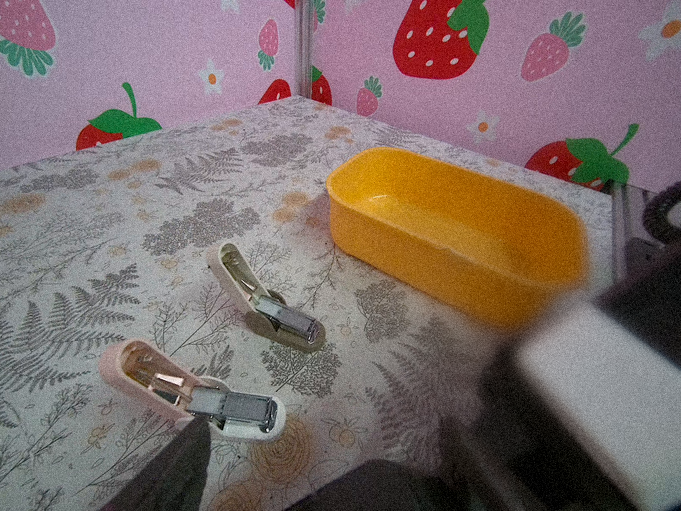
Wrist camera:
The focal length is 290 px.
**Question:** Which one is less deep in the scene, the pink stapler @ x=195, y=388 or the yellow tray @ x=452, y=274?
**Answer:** Should be the pink stapler.

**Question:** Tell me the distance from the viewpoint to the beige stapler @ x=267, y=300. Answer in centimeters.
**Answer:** It's 23 centimetres away.

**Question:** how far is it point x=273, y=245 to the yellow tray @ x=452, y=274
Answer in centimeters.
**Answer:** It's about 19 centimetres.

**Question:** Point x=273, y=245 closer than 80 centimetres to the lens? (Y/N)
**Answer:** Y

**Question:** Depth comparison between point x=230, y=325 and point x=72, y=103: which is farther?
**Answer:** Point x=72, y=103 is the farther one.

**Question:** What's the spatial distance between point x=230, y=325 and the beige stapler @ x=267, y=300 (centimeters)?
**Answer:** About 4 centimetres.

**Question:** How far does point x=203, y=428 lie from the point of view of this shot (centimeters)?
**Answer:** The camera is 8 centimetres from point x=203, y=428.

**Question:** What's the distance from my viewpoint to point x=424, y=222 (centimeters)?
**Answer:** Looks like 38 centimetres.

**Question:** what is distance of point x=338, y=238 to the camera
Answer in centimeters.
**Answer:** Its depth is about 32 centimetres.

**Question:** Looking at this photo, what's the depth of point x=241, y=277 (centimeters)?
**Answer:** Approximately 22 centimetres.

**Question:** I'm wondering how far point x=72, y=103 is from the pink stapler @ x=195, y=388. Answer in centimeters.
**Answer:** About 52 centimetres apart.

